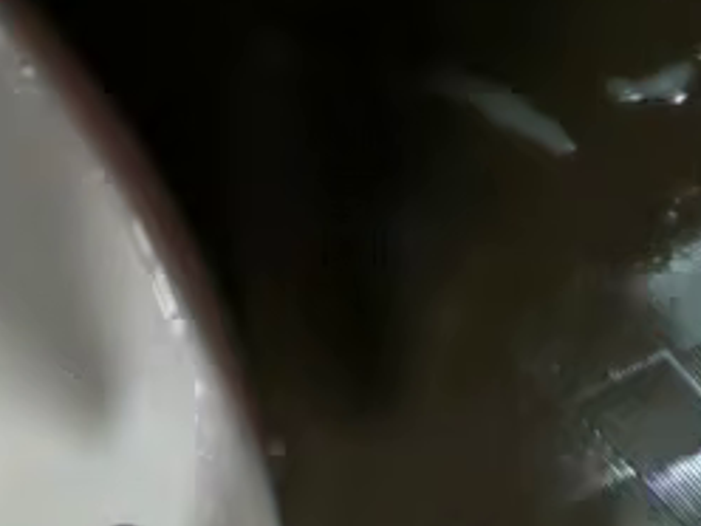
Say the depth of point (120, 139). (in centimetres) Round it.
9 centimetres or so.
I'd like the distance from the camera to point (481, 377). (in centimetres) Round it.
It's roughly 10 centimetres from the lens.
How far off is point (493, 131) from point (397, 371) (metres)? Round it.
Somewhere around 0.03 metres.
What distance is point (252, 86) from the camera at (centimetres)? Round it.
9 centimetres.
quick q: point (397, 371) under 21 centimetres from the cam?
yes
